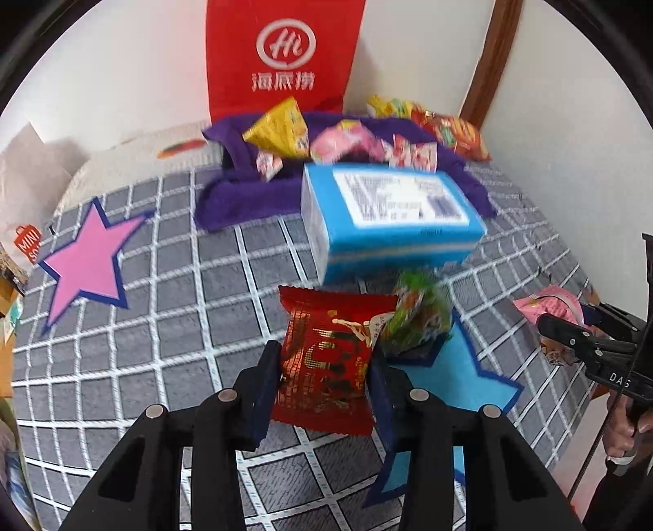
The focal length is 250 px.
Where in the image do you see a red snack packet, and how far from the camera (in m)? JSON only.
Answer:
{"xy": [327, 364], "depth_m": 0.102}

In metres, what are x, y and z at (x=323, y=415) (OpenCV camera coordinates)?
(0.001, 0.058, 0.100)

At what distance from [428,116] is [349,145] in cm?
30.8

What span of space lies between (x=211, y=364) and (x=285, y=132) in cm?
22.5

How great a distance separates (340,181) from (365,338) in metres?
0.131

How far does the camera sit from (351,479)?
0.392 ft

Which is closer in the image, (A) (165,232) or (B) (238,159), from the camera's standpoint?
(A) (165,232)

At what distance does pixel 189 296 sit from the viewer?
178mm

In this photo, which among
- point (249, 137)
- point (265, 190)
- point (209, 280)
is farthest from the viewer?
point (249, 137)

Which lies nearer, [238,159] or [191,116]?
[238,159]

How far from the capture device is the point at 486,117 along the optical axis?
19.71 inches

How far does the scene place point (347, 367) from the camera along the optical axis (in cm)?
10.1

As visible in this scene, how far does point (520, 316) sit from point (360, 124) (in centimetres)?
27.7

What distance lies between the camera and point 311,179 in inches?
7.34

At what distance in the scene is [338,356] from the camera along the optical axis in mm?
102

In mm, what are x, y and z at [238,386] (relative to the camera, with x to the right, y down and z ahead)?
(-30, 37, 82)

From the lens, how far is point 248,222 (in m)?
0.227

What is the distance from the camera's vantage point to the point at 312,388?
0.102 metres
